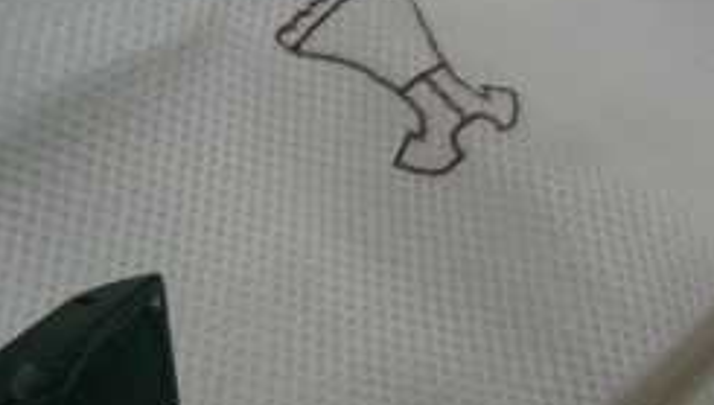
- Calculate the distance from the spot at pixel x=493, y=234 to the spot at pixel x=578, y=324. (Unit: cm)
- 3.4 cm.
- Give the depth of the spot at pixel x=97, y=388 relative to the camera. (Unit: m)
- 0.074 m.
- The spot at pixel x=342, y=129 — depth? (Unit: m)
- 0.191 m.
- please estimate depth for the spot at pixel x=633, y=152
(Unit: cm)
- 19.3 cm.
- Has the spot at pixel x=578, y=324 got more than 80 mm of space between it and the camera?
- Yep.
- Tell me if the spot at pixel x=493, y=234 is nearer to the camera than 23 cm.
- Yep.
